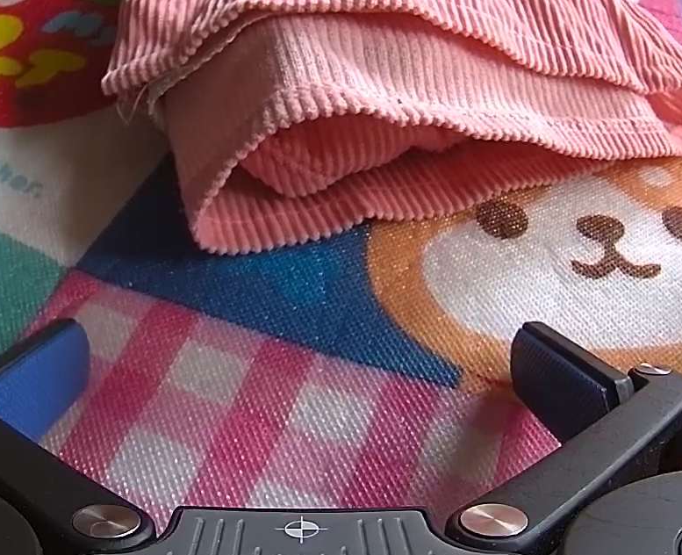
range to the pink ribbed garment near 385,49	17.0 cm
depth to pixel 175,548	6.2 cm
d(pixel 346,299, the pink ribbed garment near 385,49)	6.8 cm
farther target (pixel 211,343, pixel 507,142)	pixel 507,142
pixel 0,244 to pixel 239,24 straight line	9.4 cm
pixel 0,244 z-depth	17.2 cm
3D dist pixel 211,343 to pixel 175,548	10.0 cm
